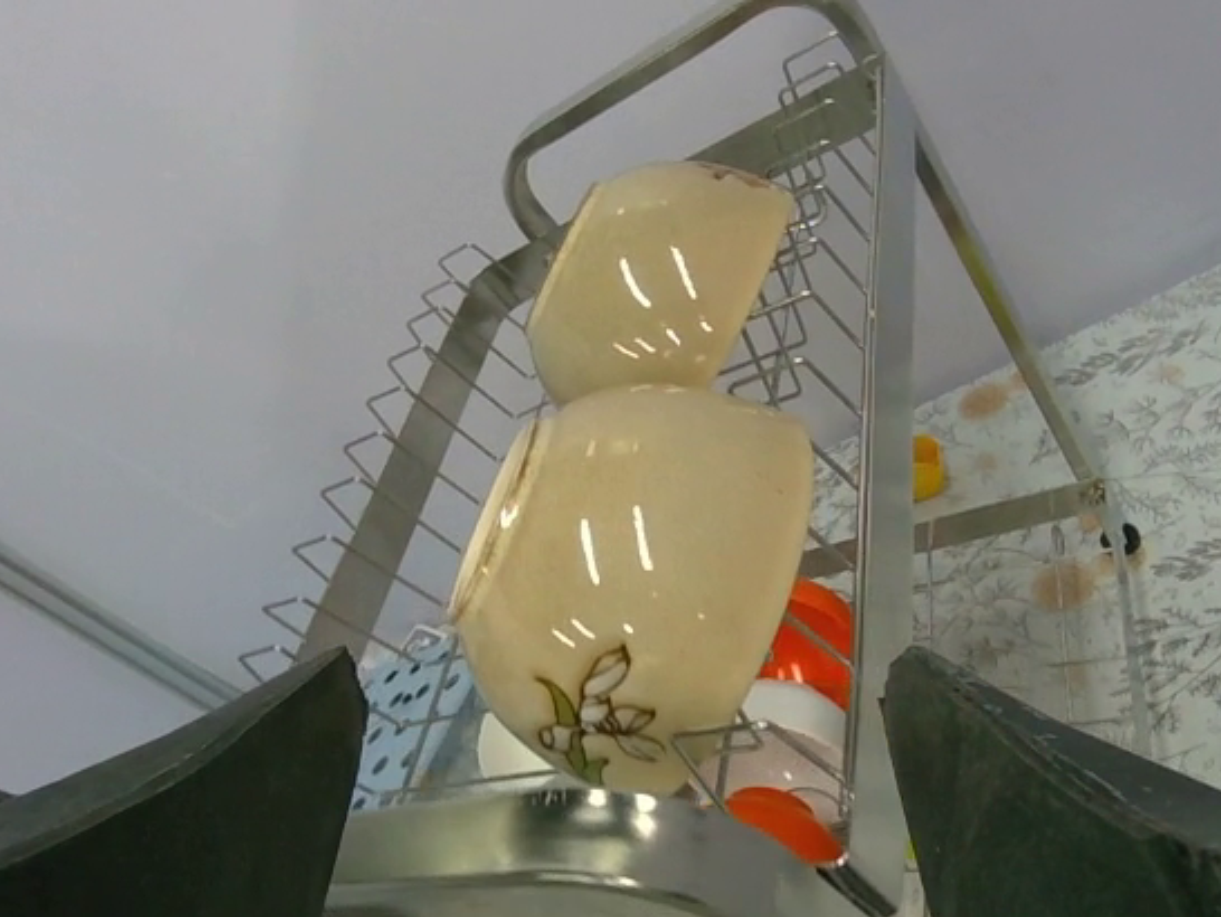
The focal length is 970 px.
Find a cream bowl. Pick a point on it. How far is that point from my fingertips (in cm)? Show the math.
Where the fingertips would meet: at (621, 667), depth: about 14.9 cm
Cream bowl: at (633, 549), depth: about 21.9 cm
Ahead = object depth - fingertip depth = 21.9 - 14.9 = 7.0 cm
Right of the fingertips: about 0.2 cm
Down from the fingertips: about -1.8 cm
Total distance = sqrt(ahead^2 + right^2 + down^2) = sqrt(7.0^2 + 0.2^2 + (-1.8)^2) = 7.2 cm
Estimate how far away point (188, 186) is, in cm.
69.6
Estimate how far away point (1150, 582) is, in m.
0.599
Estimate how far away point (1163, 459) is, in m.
0.646
